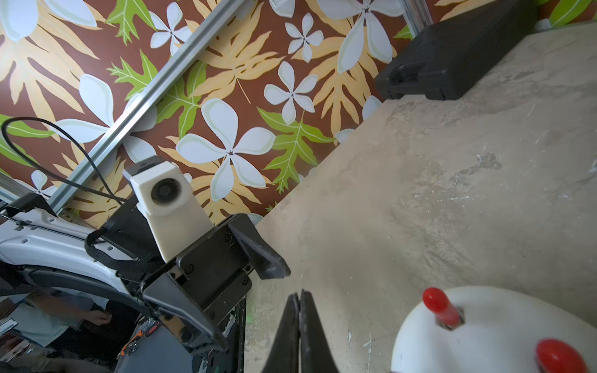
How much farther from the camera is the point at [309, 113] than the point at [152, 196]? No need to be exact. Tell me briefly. By about 44 cm.
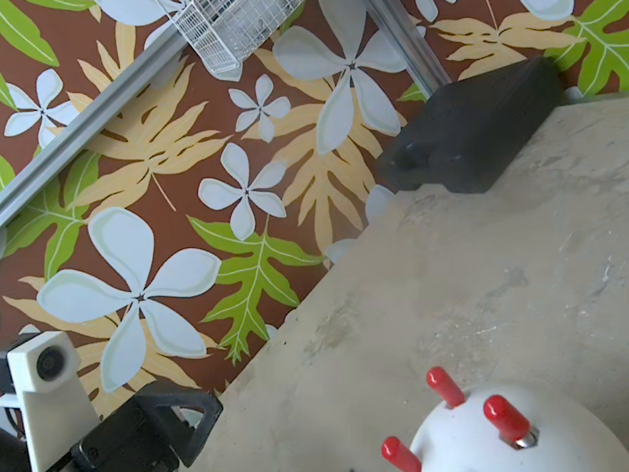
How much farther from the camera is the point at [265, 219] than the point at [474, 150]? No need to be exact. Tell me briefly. By about 21 cm.
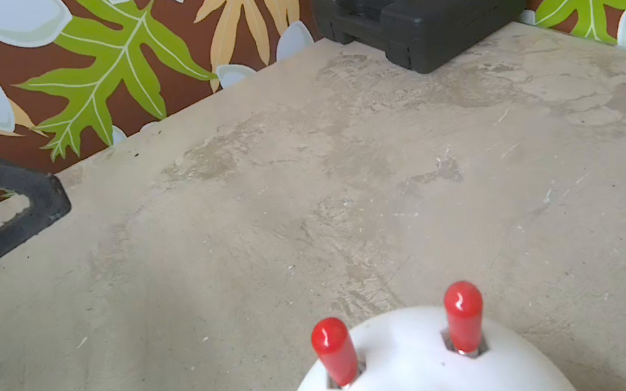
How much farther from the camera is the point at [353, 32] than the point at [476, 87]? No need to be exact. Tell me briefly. By about 11 cm.
